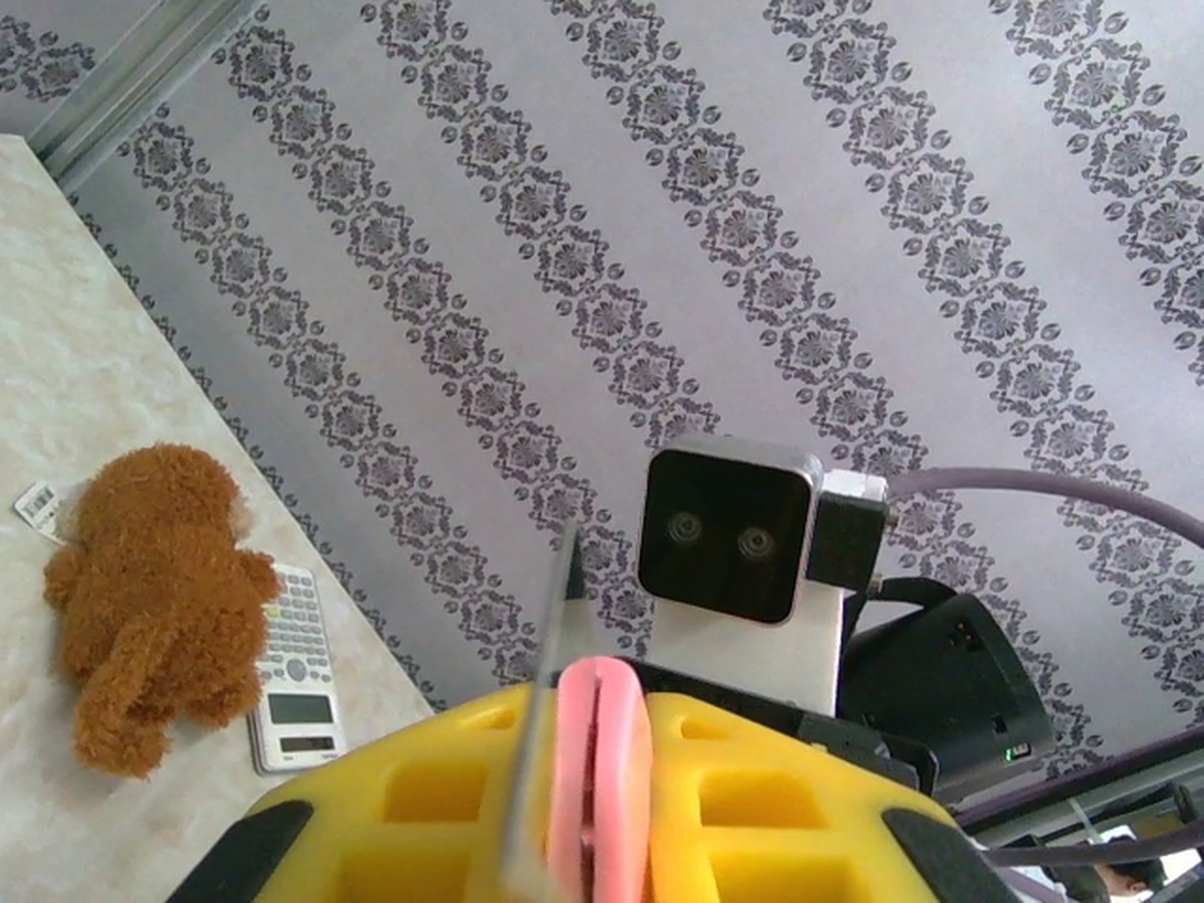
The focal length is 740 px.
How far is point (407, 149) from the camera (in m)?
0.652
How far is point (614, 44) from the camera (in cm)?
60.0
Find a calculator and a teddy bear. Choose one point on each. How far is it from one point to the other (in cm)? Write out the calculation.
Calculator: at (296, 668), depth ≈ 57.5 cm
Teddy bear: at (151, 593), depth ≈ 43.2 cm
Gap across the image ≈ 9.0 cm
Depth gap = 57.5 - 43.2 = 14.3 cm
Total distance = sqrt(gap across the image^2 + depth gap^2) = sqrt(9.0^2 + 14.3^2) = 16.9 cm
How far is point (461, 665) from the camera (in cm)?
76.5
